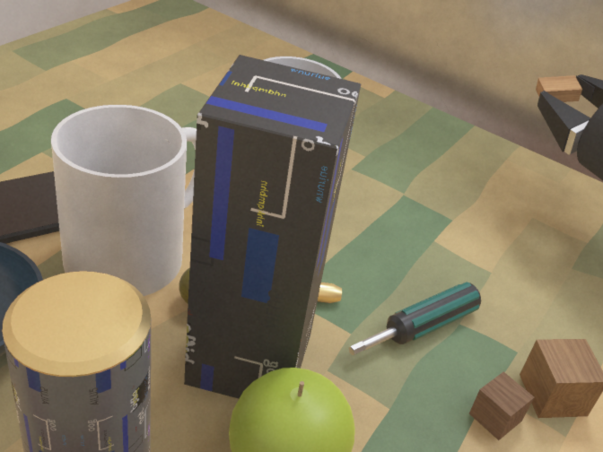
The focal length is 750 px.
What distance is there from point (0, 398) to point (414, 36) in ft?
1.89

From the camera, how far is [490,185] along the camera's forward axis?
70.2 cm

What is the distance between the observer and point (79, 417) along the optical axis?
350mm

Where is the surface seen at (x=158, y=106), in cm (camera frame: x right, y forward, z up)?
(-13.9, 73.1, 11.6)

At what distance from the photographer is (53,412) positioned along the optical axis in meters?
0.35

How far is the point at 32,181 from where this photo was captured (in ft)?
1.98

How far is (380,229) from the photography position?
629 millimetres

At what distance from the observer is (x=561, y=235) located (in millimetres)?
655

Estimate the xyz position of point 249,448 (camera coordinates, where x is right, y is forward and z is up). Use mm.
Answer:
(-28, 396, -118)

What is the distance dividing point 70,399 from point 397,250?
1.082 ft

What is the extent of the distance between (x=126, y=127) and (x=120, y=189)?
82mm

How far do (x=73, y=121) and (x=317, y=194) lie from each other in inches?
8.78

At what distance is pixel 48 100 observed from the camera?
2.339 feet

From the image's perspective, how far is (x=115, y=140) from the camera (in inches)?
21.29

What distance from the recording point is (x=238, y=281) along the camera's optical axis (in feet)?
1.35

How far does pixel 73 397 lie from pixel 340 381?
204mm

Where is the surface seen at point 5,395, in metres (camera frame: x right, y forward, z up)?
(-0.178, 0.458, -0.102)
